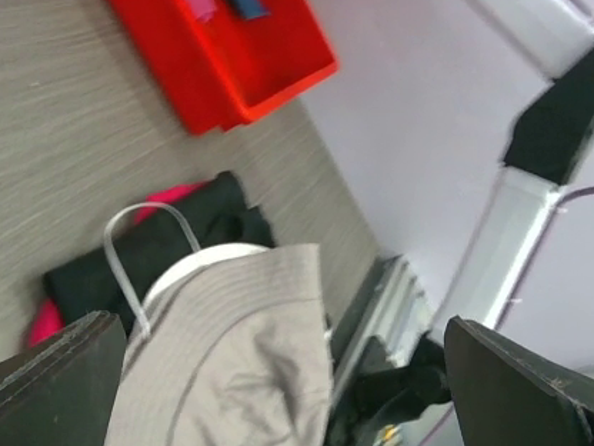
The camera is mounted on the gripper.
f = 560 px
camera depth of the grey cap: 41.8 cm
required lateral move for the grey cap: left
